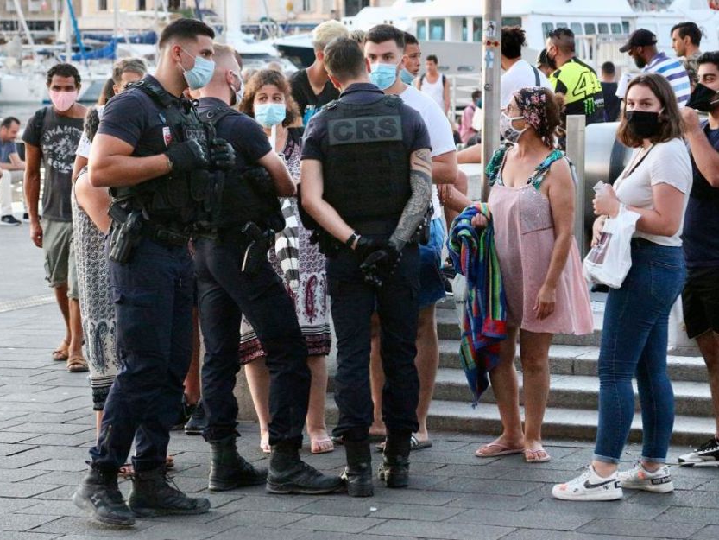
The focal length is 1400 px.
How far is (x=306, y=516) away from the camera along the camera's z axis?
563 centimetres

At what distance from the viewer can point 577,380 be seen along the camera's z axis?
733 cm

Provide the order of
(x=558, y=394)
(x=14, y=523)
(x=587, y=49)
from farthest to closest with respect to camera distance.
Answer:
(x=587, y=49), (x=558, y=394), (x=14, y=523)

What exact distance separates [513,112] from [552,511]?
1797 mm

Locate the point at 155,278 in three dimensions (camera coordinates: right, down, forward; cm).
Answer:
(-80, 3, 547)

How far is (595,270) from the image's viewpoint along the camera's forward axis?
18.6ft

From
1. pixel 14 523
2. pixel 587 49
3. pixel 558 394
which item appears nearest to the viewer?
pixel 14 523

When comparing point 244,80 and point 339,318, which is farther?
point 244,80

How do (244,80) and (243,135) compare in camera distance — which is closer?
(243,135)

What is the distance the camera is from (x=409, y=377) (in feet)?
19.9

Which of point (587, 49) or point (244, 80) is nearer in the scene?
point (244, 80)

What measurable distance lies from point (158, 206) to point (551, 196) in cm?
183

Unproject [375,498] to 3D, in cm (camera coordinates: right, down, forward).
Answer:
(7, 96, 591)

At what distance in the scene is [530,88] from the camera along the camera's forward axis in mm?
6328

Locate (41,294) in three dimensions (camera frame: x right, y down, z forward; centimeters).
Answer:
(-281, 21, 1235)

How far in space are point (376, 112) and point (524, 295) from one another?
1.13 m

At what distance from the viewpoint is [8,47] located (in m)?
73.0

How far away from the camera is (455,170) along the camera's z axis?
665cm

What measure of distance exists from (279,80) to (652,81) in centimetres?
182

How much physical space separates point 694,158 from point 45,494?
124 inches

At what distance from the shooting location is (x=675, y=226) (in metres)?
5.64

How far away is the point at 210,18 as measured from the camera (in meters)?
73.9

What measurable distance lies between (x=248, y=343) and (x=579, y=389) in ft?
5.74
